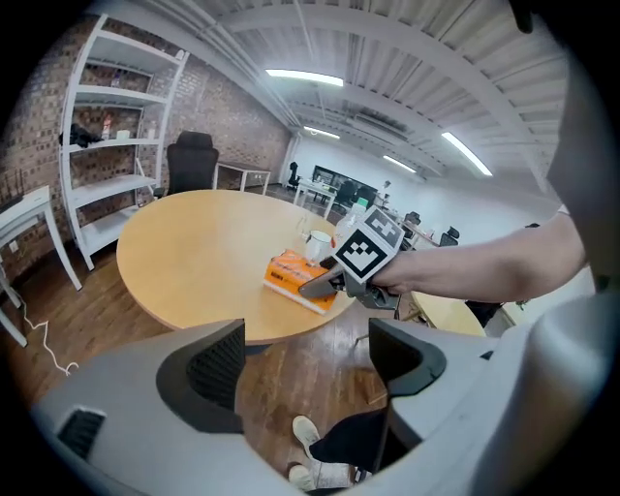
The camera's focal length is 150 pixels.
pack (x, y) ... [295, 273]
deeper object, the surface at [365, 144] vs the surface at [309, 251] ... the surface at [365, 144]
